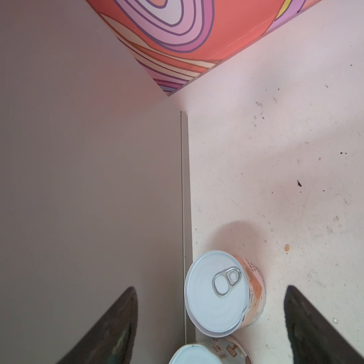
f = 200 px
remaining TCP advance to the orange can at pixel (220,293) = 8 centimeters.
